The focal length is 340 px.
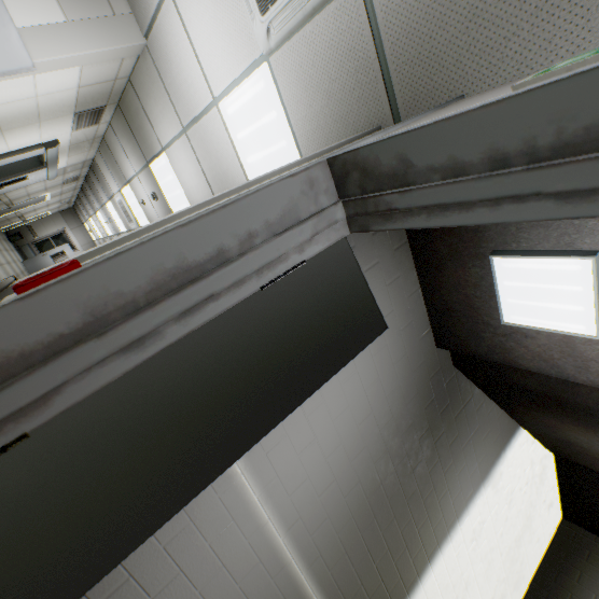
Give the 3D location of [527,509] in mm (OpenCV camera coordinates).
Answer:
(2929, 2688, 4603)

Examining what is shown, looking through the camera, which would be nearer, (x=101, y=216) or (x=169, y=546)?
(x=169, y=546)

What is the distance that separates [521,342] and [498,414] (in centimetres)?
187

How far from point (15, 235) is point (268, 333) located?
2124cm

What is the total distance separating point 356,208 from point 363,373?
167 cm

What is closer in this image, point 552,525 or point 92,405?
point 92,405

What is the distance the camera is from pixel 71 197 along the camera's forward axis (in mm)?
14404

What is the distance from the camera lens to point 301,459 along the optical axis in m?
2.23

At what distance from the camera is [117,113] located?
5677mm

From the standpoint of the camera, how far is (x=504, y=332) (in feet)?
7.89

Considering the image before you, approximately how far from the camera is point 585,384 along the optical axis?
2176mm

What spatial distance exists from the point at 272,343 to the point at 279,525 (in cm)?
174

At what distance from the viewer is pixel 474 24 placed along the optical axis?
1585 mm

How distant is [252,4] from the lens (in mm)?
2379

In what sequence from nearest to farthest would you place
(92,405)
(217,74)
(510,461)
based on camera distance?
(92,405), (217,74), (510,461)

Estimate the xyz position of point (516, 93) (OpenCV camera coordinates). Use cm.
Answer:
(40, -38, 64)

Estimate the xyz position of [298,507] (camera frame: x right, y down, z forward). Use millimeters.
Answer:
(-6, 1342, 2267)

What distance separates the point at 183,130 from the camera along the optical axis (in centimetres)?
427

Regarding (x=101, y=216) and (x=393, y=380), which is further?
(x=101, y=216)

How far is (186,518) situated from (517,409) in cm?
325

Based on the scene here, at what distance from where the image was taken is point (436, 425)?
3122 mm

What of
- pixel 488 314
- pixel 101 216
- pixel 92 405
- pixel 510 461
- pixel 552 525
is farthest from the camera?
pixel 101 216

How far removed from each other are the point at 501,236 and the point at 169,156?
460 cm
